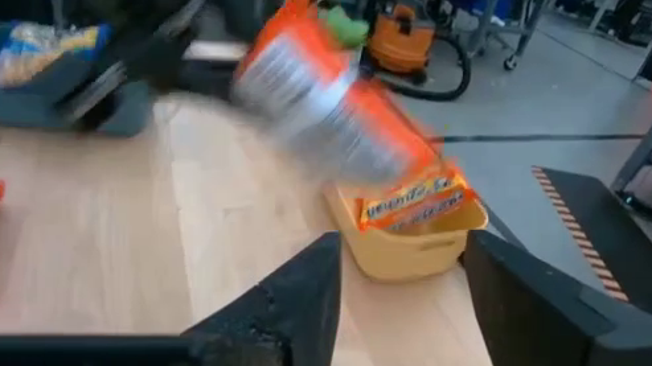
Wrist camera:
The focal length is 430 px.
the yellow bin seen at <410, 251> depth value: 16.0 in
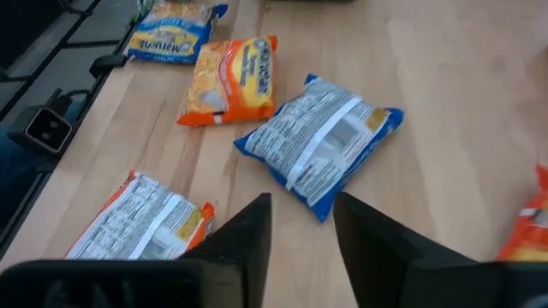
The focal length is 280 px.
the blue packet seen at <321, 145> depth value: 9.7 in
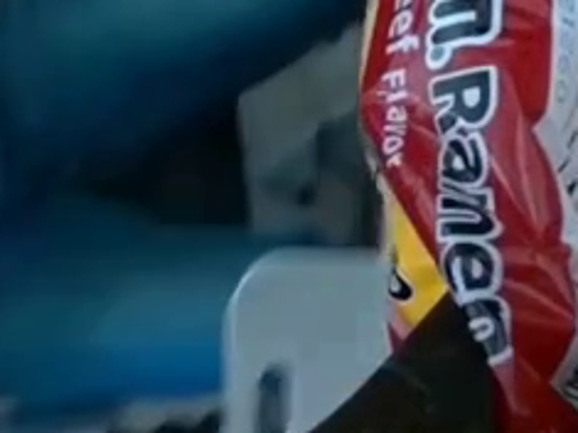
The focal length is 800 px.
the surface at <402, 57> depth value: 3.6 in
